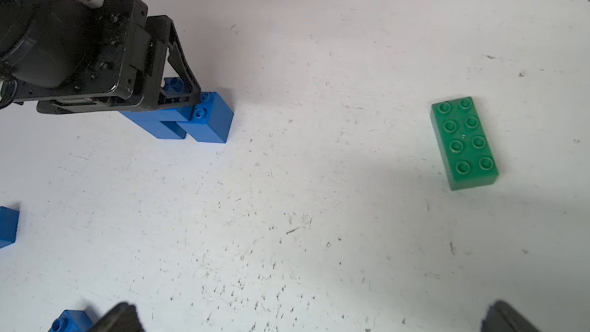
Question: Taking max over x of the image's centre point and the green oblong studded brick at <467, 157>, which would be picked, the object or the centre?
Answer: the object

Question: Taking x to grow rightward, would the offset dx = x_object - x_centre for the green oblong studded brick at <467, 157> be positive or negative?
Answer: positive

